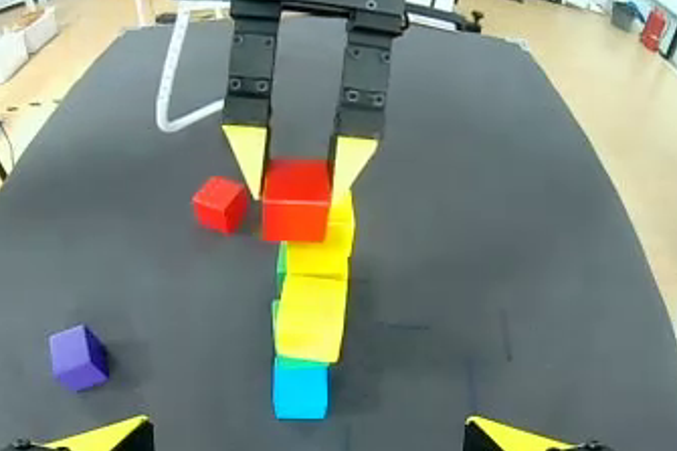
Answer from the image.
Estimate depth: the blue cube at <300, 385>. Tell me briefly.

About 234 millimetres.

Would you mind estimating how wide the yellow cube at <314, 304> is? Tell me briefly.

About 31 millimetres.

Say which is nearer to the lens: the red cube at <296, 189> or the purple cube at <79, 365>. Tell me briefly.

Looks like the red cube.

